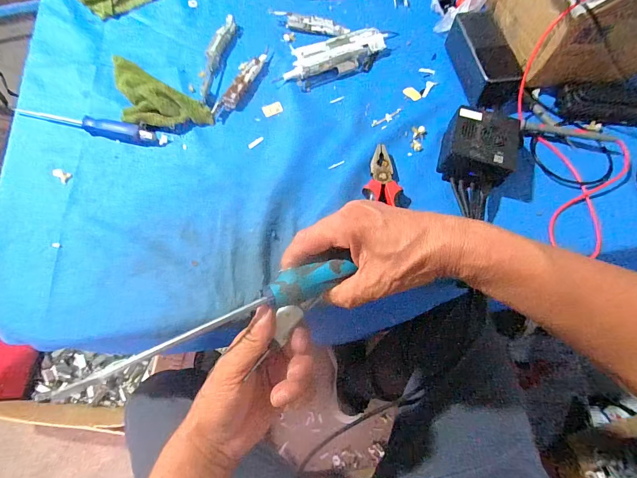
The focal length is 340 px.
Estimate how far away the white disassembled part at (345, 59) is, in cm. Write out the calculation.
Edges: (281, 76), (386, 48)
Physical size parallel to the image plane ≈ 15.7 cm
Size in pixels = √((386 - 281)² + (76 - 48)²) = 109 px
Depth = focal length × physical size / size in pixels = 340 × 15.7 / 109 = 49.0 cm
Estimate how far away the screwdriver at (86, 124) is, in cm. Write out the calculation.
Edges: (14, 109), (168, 143)
Physical size parallel to the image plane ≈ 20.0 cm
Size in pixels = √((168 - 14)² + (143 - 109)²) = 158 px
Depth = focal length × physical size / size in pixels = 340 × 20.0 / 158 = 43.0 cm
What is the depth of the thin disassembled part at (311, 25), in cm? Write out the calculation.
Edges: (271, 11), (350, 31)
Physical size parallel to the image plane ≈ 12.1 cm
Size in pixels = √((350 - 271)² + (31 - 11)²) = 81 px
Depth = focal length × physical size / size in pixels = 340 × 12.1 / 81 = 50.8 cm
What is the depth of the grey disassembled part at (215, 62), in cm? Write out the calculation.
Edges: (233, 15), (200, 92)
Physical size parallel to the image plane ≈ 11.8 cm
Size in pixels = √((233 - 200)² + (92 - 15)²) = 84 px
Depth = focal length × physical size / size in pixels = 340 × 11.8 / 84 = 47.8 cm
